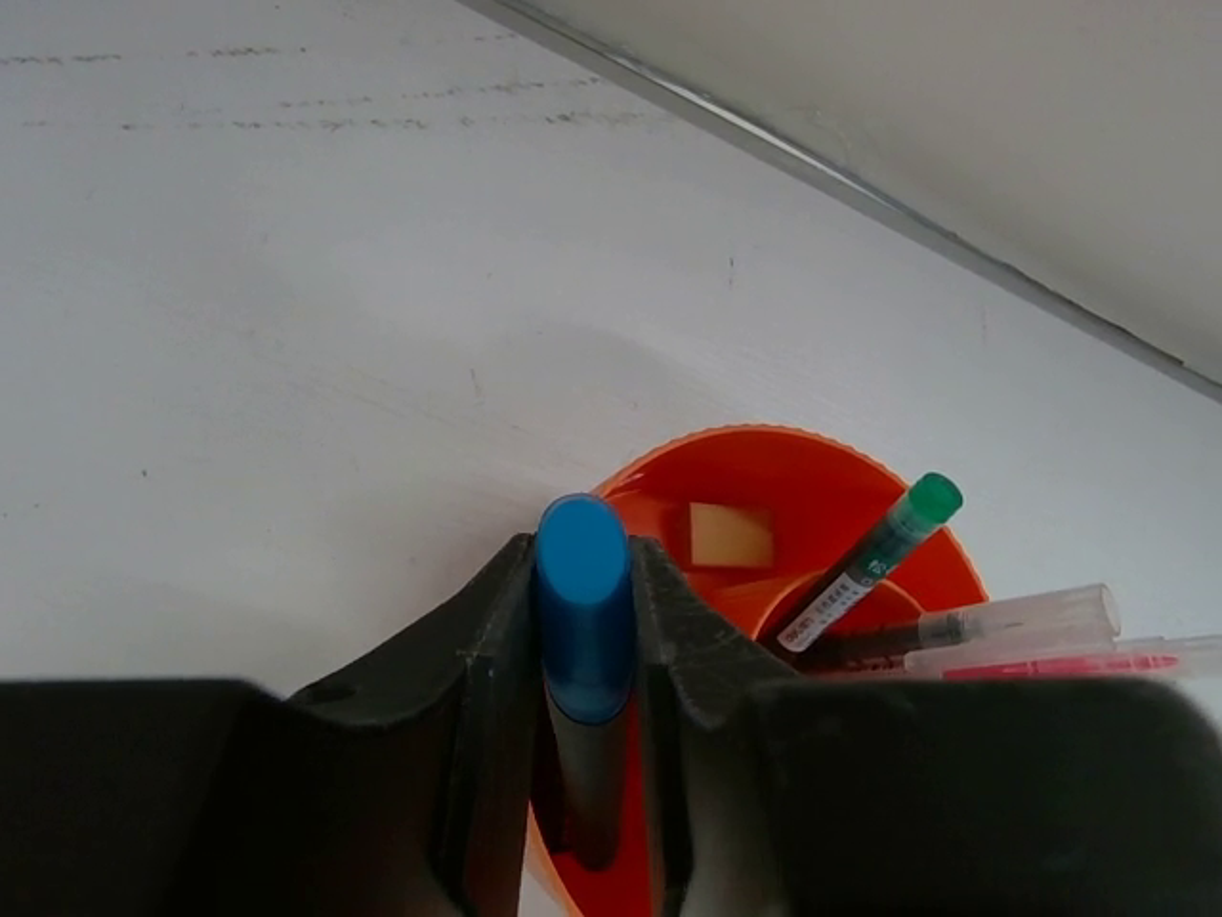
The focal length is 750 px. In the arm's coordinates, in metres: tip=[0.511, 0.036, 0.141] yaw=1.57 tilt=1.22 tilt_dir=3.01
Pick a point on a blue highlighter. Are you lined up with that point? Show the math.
Blue highlighter: pixel (583, 564)
Where the gripper would land if it went straight down: (587, 550)
Offset right in the picture ≈ -0.007 m
Offset up in the picture ≈ -0.006 m
Picture right, in the arm's axes = (cos(yaw), sin(yaw)) = (cos(1.57), sin(1.57)) = (0.001, 1.000)
Picture up, in the arm's axes = (-sin(yaw), cos(yaw)) = (-1.000, 0.001)
Move = offset right * picture right + offset up * picture up = -0.007 * (0.001, 1.000) + (-0.006) * (-1.000, 0.001) = (0.006, -0.007) m
Target = tip + move = (0.511, 0.036) + (0.006, -0.007) = (0.517, 0.029) m
Length of the move = sqrt(0.006^2 + (-0.007)^2) = 0.009 m
Lined up (within 0.02 m)? 0.009 < 0.02, so yes
